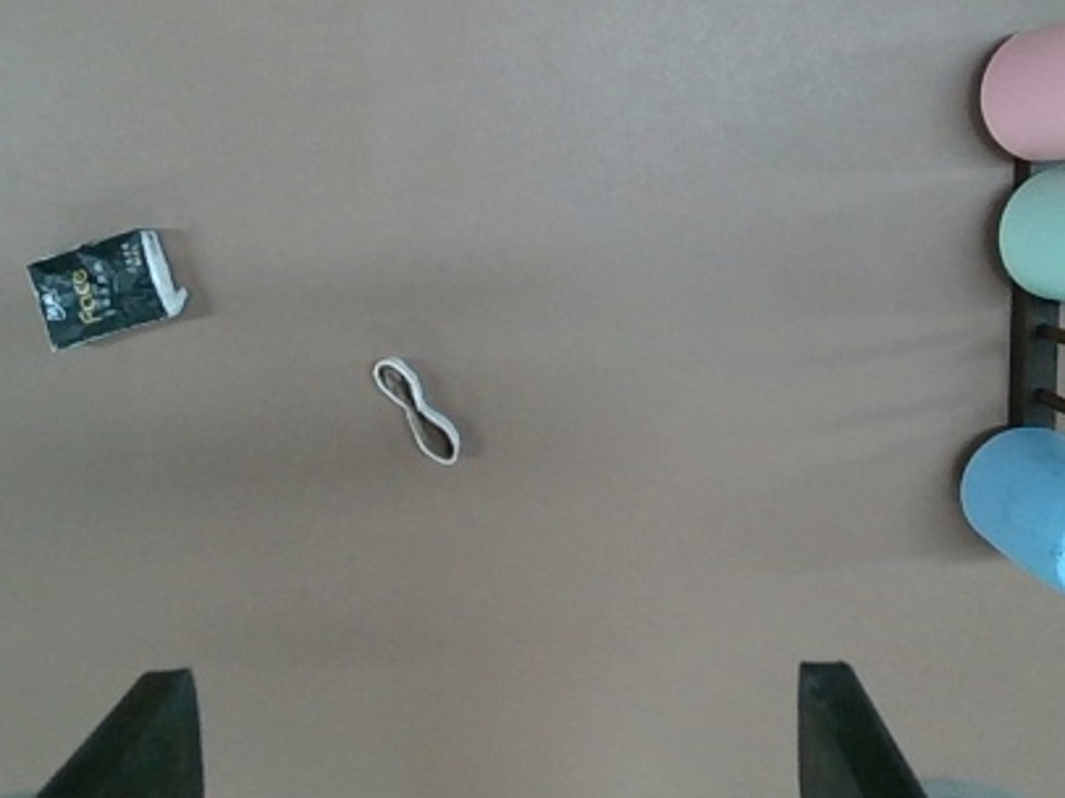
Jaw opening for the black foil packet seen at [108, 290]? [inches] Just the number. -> 2.1
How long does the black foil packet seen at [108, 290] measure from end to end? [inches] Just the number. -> 3.3
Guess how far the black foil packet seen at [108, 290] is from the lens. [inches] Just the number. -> 23.6
